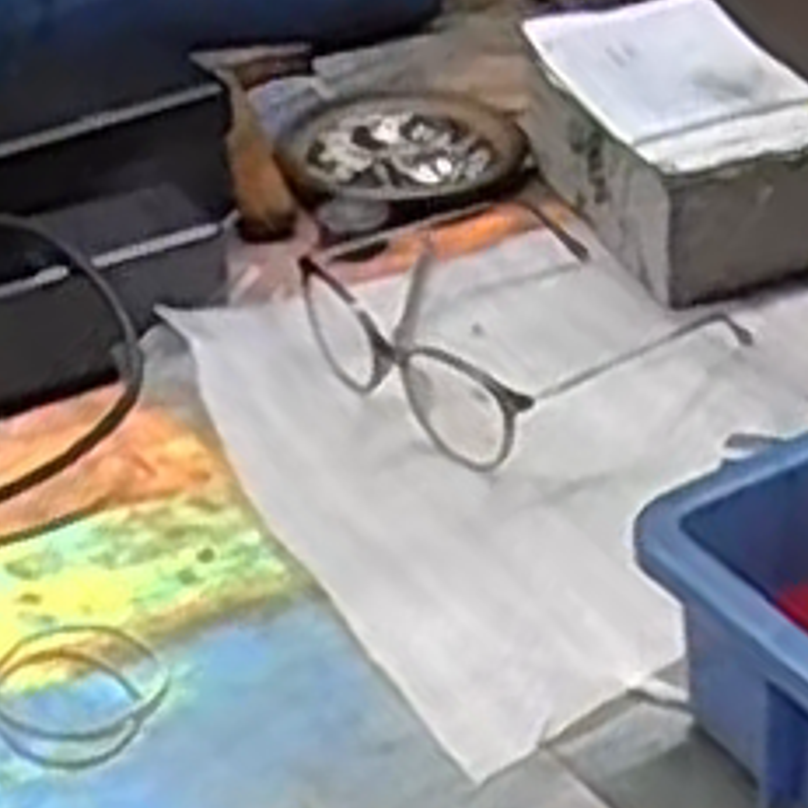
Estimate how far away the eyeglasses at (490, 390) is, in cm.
79.6
